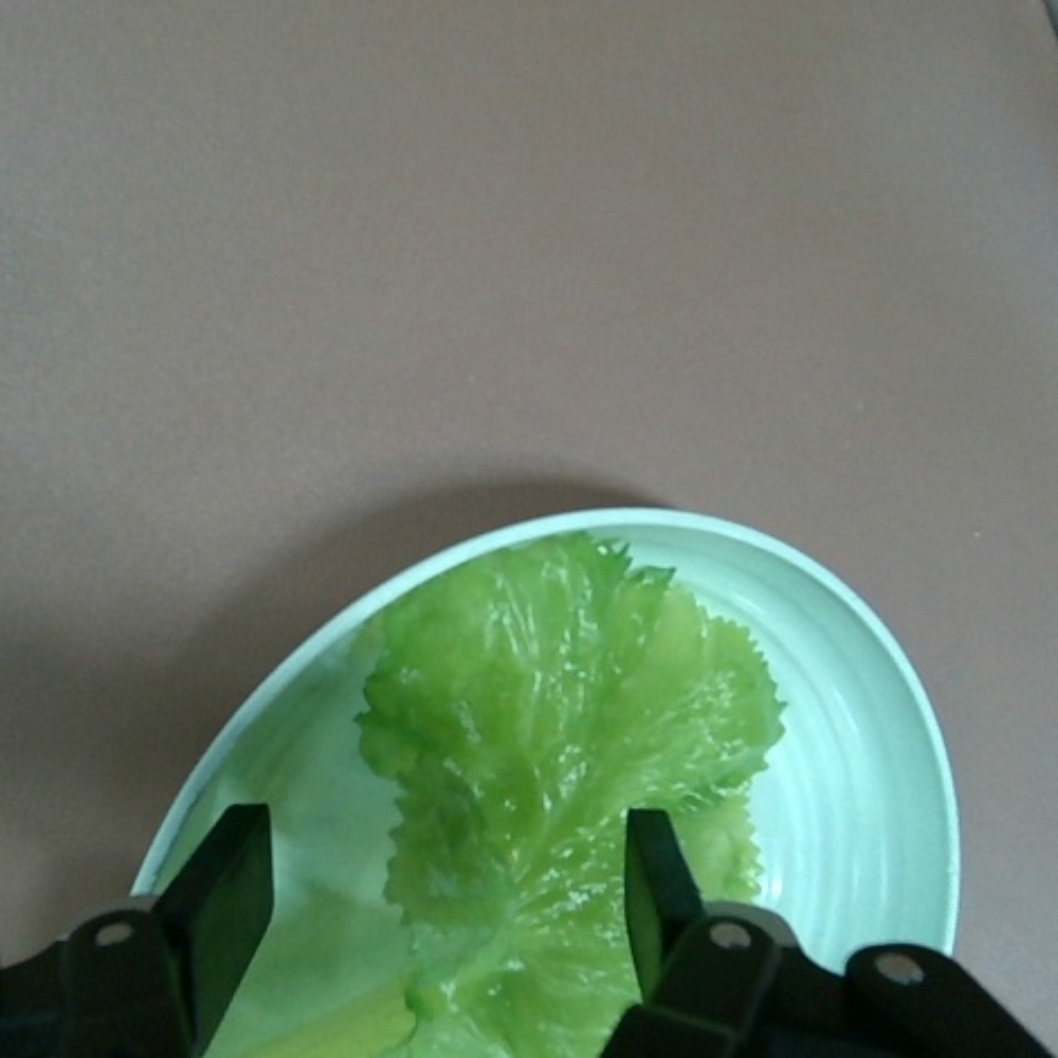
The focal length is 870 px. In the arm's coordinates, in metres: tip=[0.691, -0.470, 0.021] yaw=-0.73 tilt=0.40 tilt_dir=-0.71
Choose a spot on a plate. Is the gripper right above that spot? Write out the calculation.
Plate: at (877, 744)
Going straight down, the gripper lands at: (434, 863)
Error right in the image ≈ 0.116 m
Error up in the image ≈ 0.007 m
Image right, in the arm's axes = (cos(yaw), sin(yaw)) = (cos(-0.73), sin(-0.73)) = (0.745, -0.667)
Image up, in the arm's axes = (-sin(yaw), cos(yaw)) = (0.667, 0.745)
Move = error right * image right + error up * image up = 0.116 * (0.745, -0.667) + 0.007 * (0.667, 0.745) = (0.091, -0.072) m
Goal = tip + move = (0.691, -0.470) + (0.091, -0.072) = (0.782, -0.542) m
Length of the move = sqrt(0.091^2 + (-0.072)^2) = 0.116 m
Lined up (within 0.02 m)? 0.116 >= 0.02, so no
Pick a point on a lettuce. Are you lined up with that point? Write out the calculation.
Lettuce: at (562, 744)
Going straight down, the gripper lands at: (434, 863)
Error right in the image ≈ 0.028 m
Error up in the image ≈ 0.020 m
Image right, in the arm's axes = (cos(yaw), sin(yaw)) = (cos(-0.73), sin(-0.73)) = (0.745, -0.667)
Image up, in the arm's axes = (-sin(yaw), cos(yaw)) = (0.667, 0.745)
Move = error right * image right + error up * image up = 0.028 * (0.745, -0.667) + 0.020 * (0.667, 0.745) = (0.034, -0.004) m
Goal = tip + move = (0.691, -0.470) + (0.034, -0.004) = (0.725, -0.474) m
Length of the move = sqrt(0.034^2 + (-0.004)^2) = 0.034 m
Lined up (within 0.02 m)? 0.034 >= 0.02, so no
